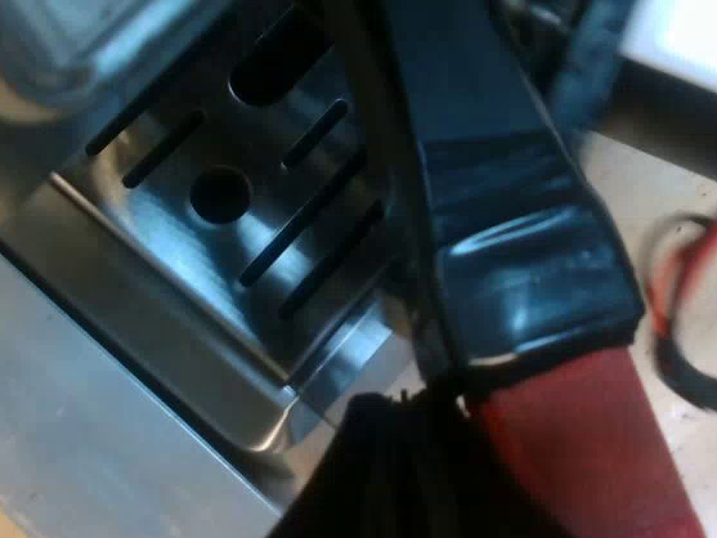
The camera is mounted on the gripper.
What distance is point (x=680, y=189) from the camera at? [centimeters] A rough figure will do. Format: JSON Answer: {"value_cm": 31}
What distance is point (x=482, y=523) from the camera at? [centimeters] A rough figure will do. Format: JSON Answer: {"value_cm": 8}
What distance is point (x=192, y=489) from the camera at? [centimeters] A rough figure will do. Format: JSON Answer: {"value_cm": 22}
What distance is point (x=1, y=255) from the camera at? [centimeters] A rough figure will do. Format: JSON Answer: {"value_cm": 24}
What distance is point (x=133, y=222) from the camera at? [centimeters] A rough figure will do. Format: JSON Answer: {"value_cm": 24}
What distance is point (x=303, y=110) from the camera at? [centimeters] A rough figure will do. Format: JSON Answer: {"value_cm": 25}
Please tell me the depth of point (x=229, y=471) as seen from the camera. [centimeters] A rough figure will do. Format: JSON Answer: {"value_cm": 23}
